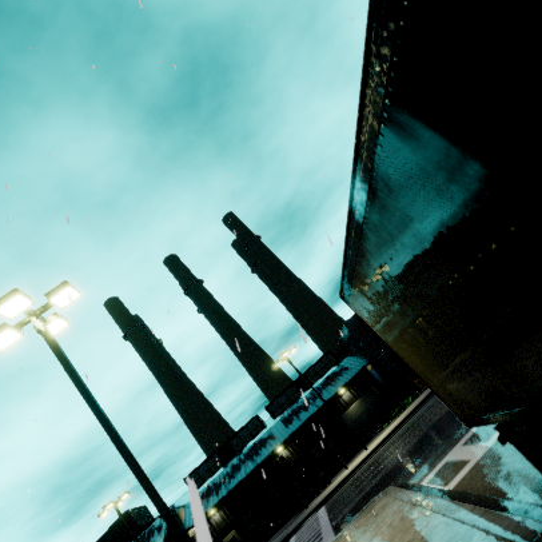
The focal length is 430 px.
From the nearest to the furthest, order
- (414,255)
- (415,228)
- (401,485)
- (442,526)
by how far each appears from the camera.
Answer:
(415,228), (414,255), (442,526), (401,485)

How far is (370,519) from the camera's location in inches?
439

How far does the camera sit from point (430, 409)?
23640mm

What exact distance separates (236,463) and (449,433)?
118 ft

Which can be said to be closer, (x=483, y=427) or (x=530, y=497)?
(x=530, y=497)

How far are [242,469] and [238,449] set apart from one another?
7646 mm

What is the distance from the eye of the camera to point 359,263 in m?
5.48

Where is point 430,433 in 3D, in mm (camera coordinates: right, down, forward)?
(6583, 6673, 16840)

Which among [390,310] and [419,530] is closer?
[390,310]

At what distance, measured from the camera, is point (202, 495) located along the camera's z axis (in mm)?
44005

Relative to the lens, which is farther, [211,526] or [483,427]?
[211,526]

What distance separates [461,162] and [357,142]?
112 cm

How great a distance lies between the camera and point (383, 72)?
9.31 ft

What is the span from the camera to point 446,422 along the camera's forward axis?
15903mm

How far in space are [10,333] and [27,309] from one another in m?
0.80

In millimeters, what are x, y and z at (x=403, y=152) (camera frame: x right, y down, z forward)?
(1027, -900, 3230)

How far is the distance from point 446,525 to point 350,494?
16203mm

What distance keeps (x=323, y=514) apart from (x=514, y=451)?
18406mm

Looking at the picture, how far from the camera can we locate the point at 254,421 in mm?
51283

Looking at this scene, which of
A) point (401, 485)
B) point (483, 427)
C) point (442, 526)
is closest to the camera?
point (442, 526)

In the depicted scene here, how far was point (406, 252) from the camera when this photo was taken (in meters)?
4.23

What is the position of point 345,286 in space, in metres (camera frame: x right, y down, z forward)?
(1.21, 0.26, 6.76)

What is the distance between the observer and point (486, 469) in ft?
26.3
